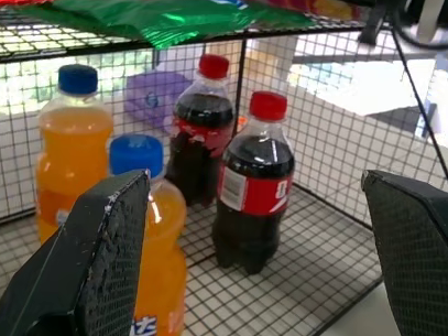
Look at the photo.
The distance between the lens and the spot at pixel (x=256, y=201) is 0.353m.
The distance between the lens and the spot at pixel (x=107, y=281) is 0.071m.
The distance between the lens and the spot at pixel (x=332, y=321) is 0.352m.
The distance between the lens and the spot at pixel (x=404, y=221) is 0.083m.
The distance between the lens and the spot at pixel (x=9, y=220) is 0.400m.
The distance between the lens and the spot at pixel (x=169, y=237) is 0.252m.
